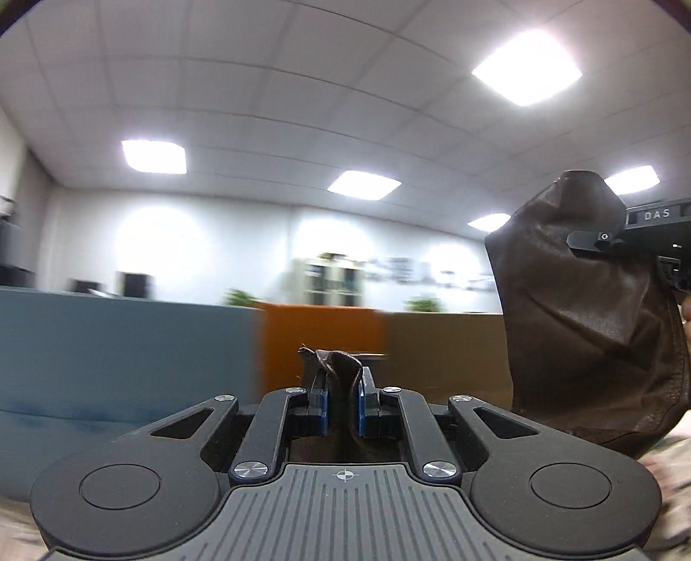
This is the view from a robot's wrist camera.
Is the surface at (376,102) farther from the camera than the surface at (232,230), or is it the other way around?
the surface at (232,230)
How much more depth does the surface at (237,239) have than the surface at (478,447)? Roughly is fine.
about 12 feet
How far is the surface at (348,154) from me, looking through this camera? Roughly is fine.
about 10 feet
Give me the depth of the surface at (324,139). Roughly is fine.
about 9 feet
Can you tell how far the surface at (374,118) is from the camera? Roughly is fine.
about 8 feet
